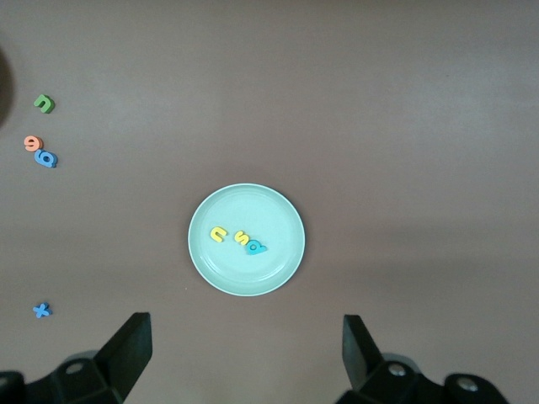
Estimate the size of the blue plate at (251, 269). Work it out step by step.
Real span ≈ 19.9 cm
Edges: (188, 239), (304, 239)
Apparent span = 304 - 188 = 116 px
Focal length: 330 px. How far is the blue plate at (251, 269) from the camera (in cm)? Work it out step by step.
Depth = focal length * real span / apparent span = 330 * 19.9 / 116 = 56.6 cm
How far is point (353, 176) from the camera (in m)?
0.562
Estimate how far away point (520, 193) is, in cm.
56.4
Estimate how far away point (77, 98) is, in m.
0.545
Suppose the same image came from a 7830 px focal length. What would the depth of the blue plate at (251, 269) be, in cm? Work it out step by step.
Depth = focal length * real span / apparent span = 7830 * 19.9 / 116 = 1343.2 cm
